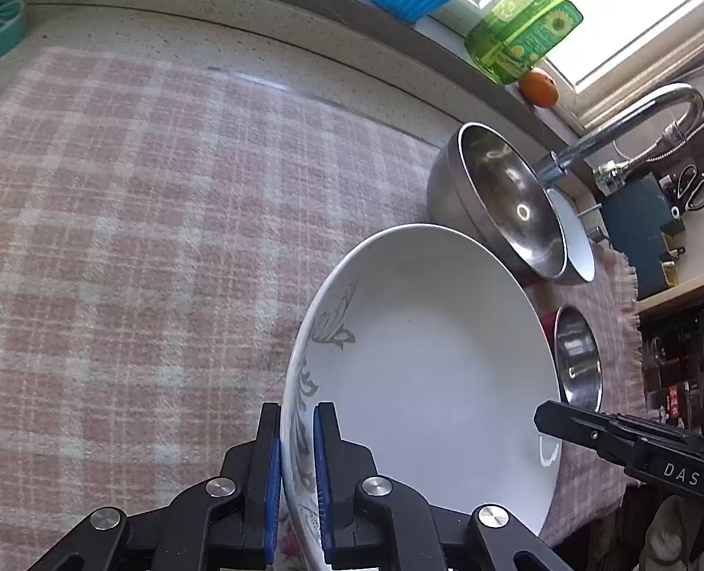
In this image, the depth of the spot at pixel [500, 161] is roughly three hundred fifteen millimetres.
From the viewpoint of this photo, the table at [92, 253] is one hundred sixty millimetres away.
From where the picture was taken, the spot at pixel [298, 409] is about one hundred sixteen millimetres away.
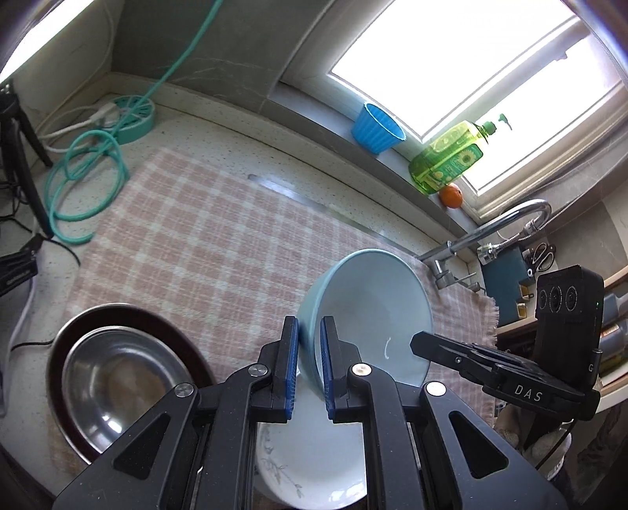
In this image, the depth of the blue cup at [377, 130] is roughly three hundred ninety-four millimetres.
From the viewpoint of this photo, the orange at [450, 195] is five hundred thirty-four millimetres away.
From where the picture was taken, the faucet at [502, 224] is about three hundred forty millimetres away.
